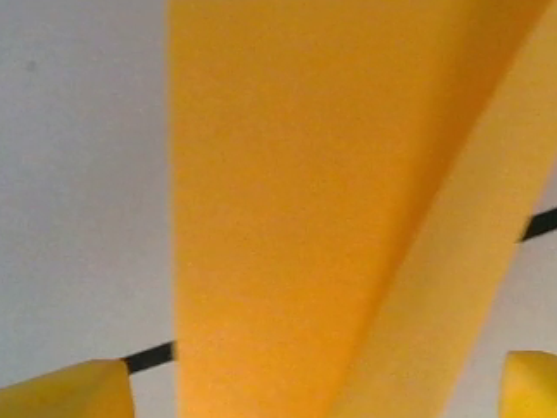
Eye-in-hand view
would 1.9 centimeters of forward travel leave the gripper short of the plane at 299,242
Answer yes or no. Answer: Yes
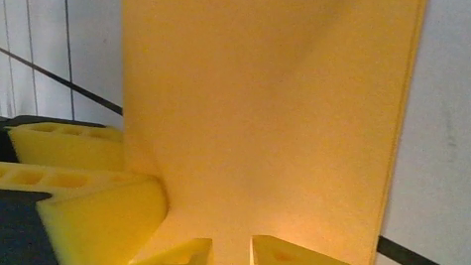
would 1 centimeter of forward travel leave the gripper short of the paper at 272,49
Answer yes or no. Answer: Yes
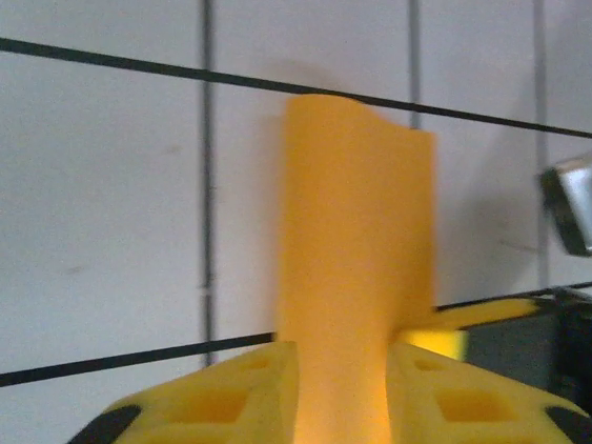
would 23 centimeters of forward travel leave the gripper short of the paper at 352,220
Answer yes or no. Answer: No
